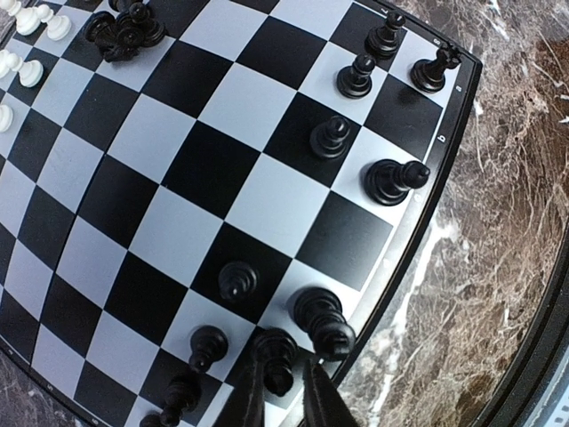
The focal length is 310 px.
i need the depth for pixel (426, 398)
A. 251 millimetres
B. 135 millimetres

B

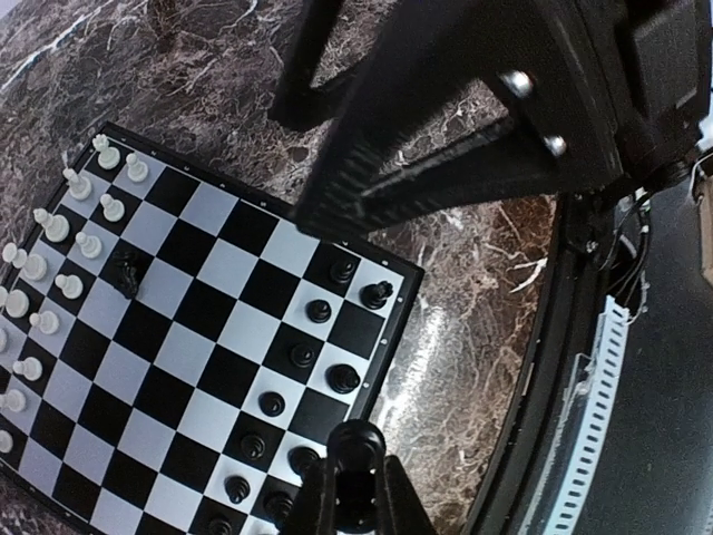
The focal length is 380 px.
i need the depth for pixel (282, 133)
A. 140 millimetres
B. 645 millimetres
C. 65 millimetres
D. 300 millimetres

D

